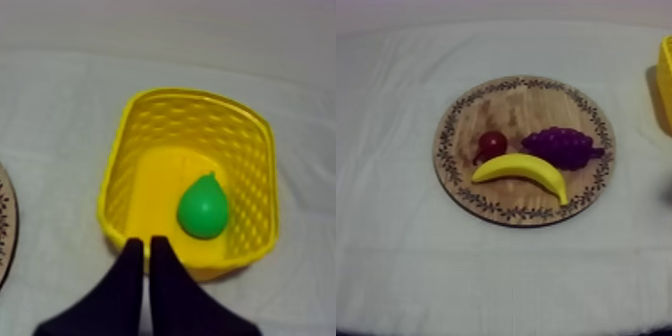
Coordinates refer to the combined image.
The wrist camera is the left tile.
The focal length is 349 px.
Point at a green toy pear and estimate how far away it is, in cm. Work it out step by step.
Location: (203, 207)
Opposite edges: (190, 186), (216, 236)
Size in the image = sqrt((216 - 190)^2 + (236 - 186)^2) = 56 px
Actual size: about 6.7 cm
Depth = focal length * actual size / size in the image = 349 * 6.7 / 56 = 41.8 cm
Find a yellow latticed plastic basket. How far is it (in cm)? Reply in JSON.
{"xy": [254, 161], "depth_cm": 41.8}
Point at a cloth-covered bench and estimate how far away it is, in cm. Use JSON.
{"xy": [46, 99], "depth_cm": 51.1}
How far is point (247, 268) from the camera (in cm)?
40.6
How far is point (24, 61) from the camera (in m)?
0.552
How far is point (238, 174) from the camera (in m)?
0.444
